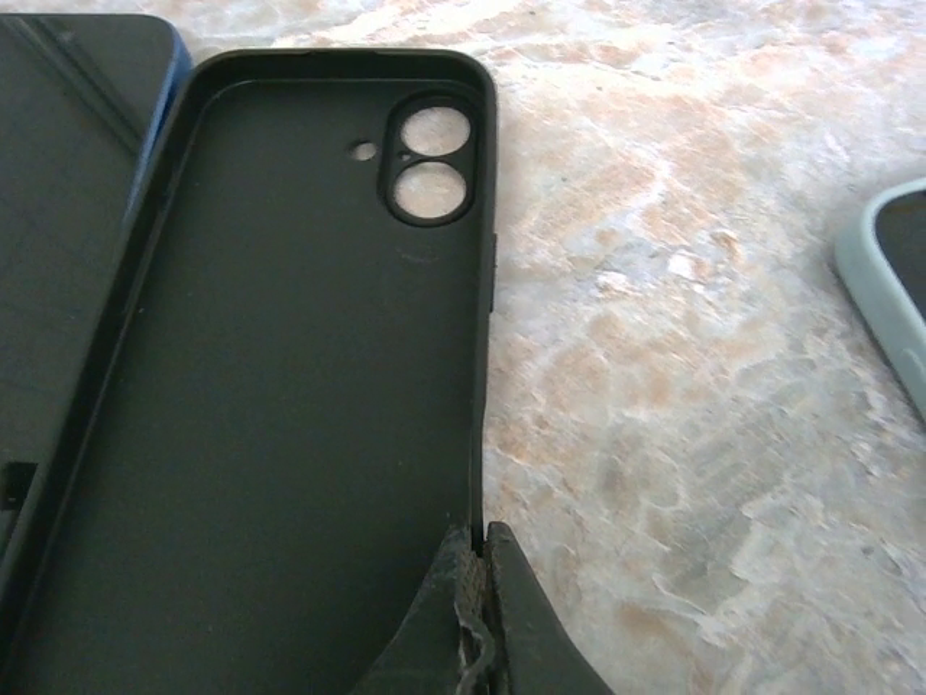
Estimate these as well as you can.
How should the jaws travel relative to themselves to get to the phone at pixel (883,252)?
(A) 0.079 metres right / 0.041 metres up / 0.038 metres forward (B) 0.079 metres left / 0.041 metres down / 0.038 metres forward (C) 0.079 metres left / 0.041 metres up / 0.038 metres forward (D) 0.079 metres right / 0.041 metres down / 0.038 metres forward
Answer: A
